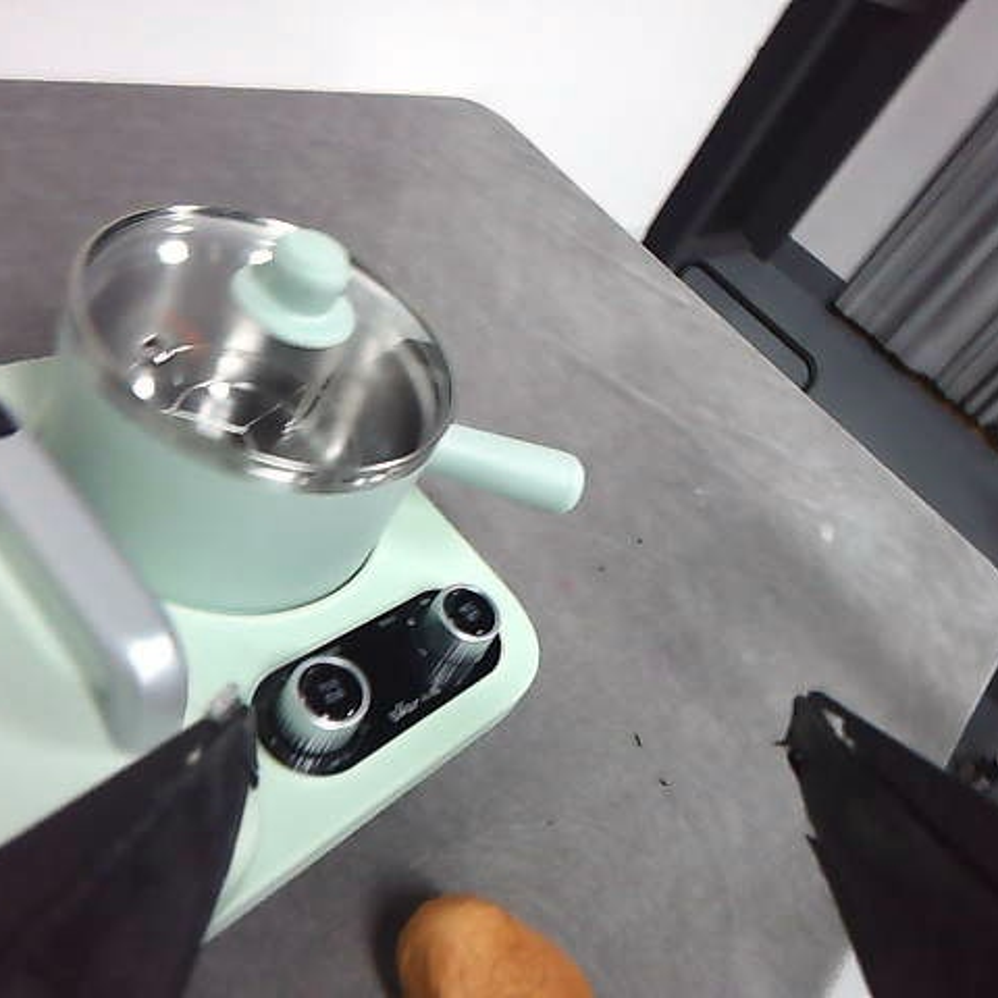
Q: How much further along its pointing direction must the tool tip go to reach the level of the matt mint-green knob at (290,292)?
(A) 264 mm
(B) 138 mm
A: (A) 264 mm
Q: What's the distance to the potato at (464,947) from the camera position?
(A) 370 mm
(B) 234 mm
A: (A) 370 mm
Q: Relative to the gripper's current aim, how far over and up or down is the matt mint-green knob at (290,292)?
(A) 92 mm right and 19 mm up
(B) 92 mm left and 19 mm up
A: (B) 92 mm left and 19 mm up
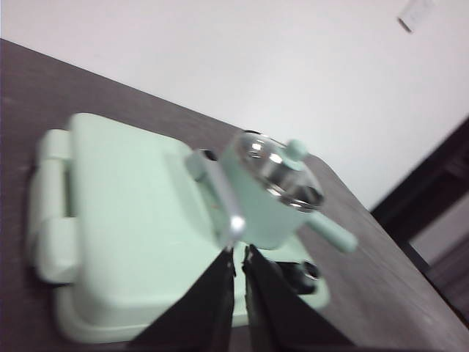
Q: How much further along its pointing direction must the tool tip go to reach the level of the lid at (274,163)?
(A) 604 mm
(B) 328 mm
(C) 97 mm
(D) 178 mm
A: (B) 328 mm
